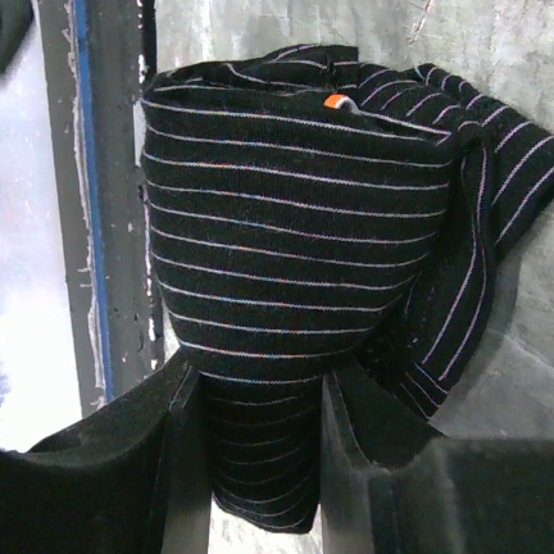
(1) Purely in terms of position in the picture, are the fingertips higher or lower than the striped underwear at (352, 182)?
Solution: lower
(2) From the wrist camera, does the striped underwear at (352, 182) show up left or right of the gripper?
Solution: right
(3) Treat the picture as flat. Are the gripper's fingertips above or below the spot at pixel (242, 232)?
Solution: below
